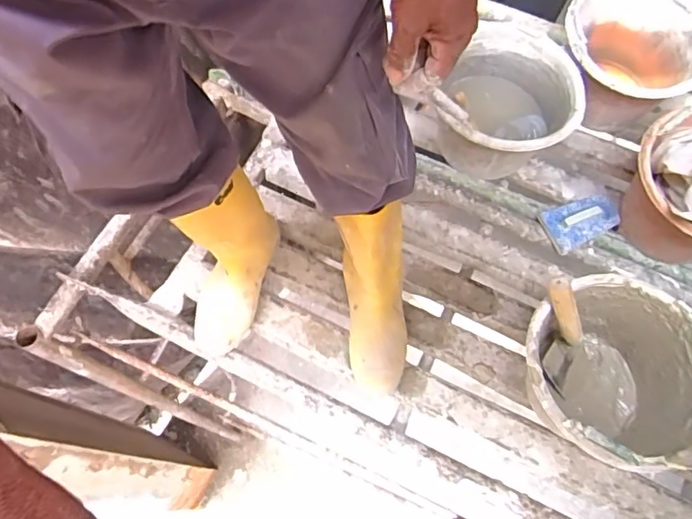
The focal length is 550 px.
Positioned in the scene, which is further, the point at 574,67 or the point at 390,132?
the point at 574,67

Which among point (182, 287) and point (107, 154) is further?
point (182, 287)

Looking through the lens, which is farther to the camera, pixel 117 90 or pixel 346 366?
pixel 346 366

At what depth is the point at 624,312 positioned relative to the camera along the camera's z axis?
88.4cm

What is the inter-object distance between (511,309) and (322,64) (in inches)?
25.34

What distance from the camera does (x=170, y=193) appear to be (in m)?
0.686

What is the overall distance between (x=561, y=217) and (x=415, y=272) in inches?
12.43

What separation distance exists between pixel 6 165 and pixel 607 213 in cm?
127.1

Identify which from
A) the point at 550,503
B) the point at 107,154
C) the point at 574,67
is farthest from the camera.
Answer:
the point at 574,67

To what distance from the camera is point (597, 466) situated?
902 millimetres

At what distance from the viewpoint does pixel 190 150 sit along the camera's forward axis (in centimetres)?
64.9

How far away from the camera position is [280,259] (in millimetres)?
1060

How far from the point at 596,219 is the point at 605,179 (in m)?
0.111

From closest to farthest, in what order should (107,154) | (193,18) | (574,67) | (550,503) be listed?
(193,18)
(107,154)
(550,503)
(574,67)

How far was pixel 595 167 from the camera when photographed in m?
1.168

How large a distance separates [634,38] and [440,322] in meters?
0.753

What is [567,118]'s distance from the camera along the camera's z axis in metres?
0.999

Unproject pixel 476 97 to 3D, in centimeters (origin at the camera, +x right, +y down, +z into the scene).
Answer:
(28.8, -35.7, 119.7)

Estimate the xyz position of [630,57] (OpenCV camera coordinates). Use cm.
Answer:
(61.9, -43.8, 117.3)

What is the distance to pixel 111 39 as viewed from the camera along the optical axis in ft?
1.581

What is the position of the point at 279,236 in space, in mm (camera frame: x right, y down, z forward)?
(-127, -45, 1046)

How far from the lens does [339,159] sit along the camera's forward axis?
0.604 meters

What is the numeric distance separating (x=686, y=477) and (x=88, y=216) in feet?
4.811
